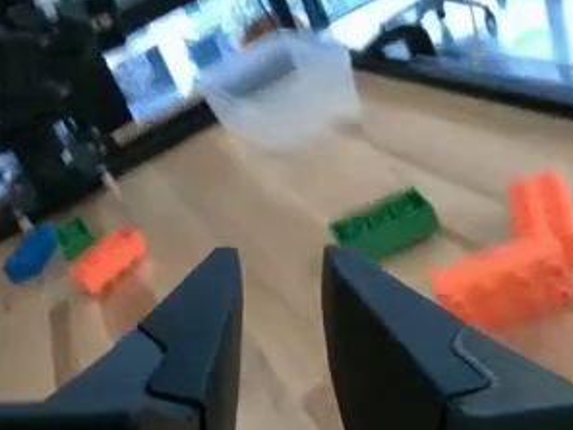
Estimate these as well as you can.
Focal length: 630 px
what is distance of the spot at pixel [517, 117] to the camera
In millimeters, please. 505mm
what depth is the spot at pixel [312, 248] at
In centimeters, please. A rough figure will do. 46cm
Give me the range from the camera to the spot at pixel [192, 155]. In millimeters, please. 707mm
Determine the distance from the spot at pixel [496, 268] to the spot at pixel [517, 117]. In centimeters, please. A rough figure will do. 22cm
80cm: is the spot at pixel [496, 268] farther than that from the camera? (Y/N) N
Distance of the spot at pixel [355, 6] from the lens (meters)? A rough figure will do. 3.52m
